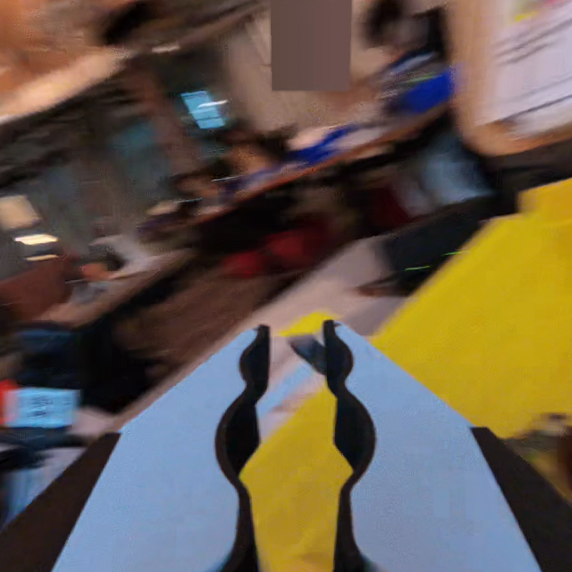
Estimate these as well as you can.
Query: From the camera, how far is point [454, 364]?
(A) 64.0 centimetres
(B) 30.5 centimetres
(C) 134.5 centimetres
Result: (B) 30.5 centimetres
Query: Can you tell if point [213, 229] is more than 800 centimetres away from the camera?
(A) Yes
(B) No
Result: (B) No
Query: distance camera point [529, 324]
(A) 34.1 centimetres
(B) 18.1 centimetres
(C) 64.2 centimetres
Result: (A) 34.1 centimetres
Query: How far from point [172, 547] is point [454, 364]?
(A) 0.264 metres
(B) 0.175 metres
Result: (A) 0.264 metres
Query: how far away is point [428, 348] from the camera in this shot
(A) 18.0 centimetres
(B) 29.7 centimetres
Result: (B) 29.7 centimetres
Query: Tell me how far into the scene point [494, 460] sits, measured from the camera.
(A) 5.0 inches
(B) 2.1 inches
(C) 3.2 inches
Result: (C) 3.2 inches
